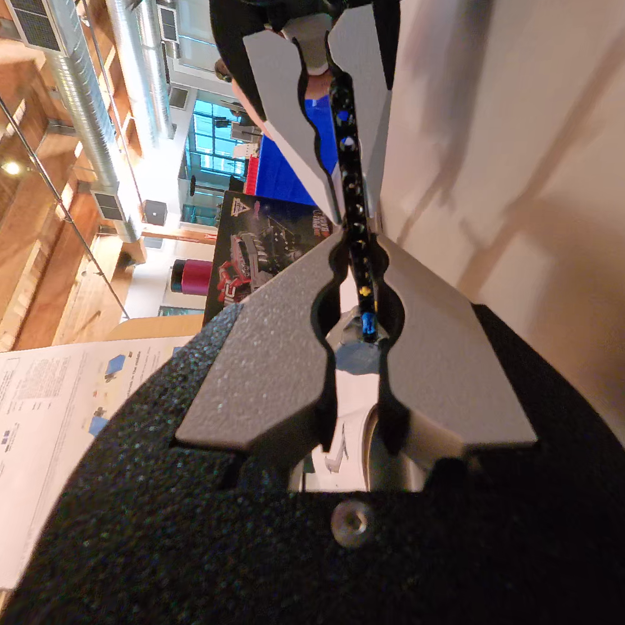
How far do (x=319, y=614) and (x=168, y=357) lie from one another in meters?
0.530

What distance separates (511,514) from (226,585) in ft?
0.127

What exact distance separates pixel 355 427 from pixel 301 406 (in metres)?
0.183

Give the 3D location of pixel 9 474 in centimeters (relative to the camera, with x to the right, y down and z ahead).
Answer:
(-38.7, 20.4, 55.5)

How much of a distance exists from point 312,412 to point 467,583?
1.39 inches

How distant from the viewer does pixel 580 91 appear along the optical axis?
0.360 feet

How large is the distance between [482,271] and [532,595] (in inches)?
5.45

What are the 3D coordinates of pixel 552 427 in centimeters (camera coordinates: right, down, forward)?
(4.4, 2.1, 6.4)

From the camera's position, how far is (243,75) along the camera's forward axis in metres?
0.174

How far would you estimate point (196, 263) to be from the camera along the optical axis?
2.063 ft

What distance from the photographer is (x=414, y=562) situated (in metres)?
0.049

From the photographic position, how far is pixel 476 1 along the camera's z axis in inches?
6.92

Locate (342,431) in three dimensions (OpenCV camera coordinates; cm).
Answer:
(2.4, 8.3, 27.1)

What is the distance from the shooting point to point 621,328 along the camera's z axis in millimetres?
96

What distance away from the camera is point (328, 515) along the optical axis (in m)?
0.054

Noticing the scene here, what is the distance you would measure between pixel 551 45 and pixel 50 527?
0.200 metres

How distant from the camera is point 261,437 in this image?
0.069 meters

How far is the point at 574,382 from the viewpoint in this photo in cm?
11.1
